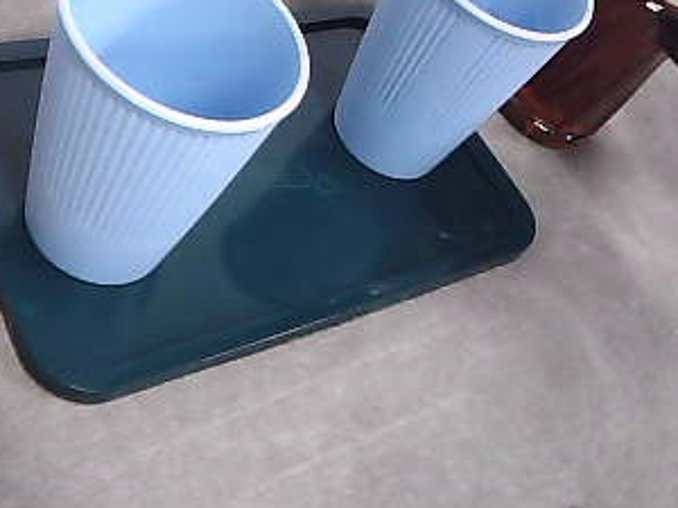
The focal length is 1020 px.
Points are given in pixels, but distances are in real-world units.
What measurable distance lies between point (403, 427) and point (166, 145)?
0.544 feet

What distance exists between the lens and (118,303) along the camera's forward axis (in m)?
0.383

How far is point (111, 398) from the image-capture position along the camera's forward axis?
1.182 ft

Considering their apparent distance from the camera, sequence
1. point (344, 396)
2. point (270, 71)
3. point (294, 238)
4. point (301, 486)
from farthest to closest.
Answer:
point (294, 238)
point (344, 396)
point (301, 486)
point (270, 71)

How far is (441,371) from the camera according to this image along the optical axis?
441mm

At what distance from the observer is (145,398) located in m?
0.370

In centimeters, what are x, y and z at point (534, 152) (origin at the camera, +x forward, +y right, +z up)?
(55.8, 10.4, 5.4)

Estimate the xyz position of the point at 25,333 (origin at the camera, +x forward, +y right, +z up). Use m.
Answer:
(0.358, -0.111, -0.028)

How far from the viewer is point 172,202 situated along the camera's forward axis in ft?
1.119

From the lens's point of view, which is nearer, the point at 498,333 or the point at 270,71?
the point at 270,71

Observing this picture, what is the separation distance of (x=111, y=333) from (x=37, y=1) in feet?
0.568

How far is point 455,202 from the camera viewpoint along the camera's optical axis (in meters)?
0.502

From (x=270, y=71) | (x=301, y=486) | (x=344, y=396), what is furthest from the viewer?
(x=344, y=396)

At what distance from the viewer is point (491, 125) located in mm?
557

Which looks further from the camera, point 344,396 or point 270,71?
point 344,396

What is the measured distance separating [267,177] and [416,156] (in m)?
0.072

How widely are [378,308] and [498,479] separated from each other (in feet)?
0.286

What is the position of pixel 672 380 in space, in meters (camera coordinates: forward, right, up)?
(0.504, 0.160, -0.061)

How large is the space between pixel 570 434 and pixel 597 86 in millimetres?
184

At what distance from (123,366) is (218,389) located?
0.039 meters

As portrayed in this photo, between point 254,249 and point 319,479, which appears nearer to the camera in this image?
point 319,479

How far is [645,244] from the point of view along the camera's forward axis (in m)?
0.555

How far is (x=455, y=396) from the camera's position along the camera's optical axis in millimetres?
437
